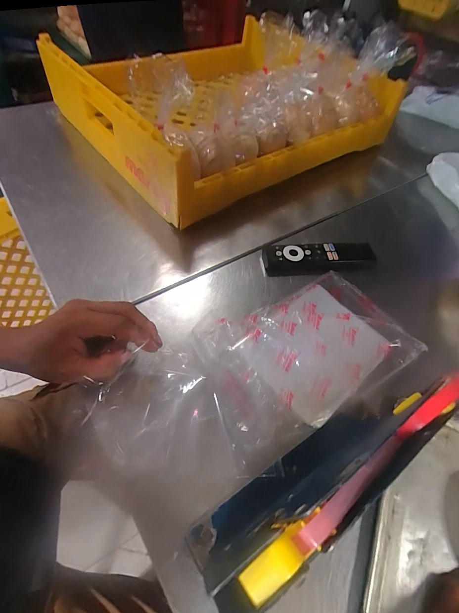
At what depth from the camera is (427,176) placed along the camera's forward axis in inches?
24.42

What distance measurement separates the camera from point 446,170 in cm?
60.9

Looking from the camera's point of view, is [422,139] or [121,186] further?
[422,139]

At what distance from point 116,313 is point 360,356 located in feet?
0.90

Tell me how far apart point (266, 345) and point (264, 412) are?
6.8 centimetres

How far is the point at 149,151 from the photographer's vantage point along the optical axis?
421 millimetres

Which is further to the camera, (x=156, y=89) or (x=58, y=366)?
(x=156, y=89)

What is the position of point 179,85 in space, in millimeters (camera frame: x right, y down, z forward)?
(-60, -263, 367)

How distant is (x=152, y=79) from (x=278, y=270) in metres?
0.29

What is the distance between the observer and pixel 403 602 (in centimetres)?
24.0

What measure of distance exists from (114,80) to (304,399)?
676mm

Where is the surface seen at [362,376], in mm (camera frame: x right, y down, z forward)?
(149, 78, 344)

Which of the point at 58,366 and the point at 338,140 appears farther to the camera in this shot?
the point at 338,140

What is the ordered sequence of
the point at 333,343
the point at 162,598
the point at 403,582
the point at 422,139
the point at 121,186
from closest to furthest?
1. the point at 403,582
2. the point at 333,343
3. the point at 162,598
4. the point at 121,186
5. the point at 422,139

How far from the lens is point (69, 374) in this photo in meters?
0.29

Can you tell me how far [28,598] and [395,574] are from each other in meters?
0.40

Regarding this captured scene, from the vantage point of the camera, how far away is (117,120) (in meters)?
0.45

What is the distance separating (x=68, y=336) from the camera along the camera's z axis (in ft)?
0.93

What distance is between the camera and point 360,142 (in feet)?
2.06

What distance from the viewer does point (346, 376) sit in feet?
1.11

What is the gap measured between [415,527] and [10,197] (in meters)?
0.65

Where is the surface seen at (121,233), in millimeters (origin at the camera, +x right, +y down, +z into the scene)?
(-165, -111, 471)

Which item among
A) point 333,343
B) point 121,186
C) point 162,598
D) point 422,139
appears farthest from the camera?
point 422,139
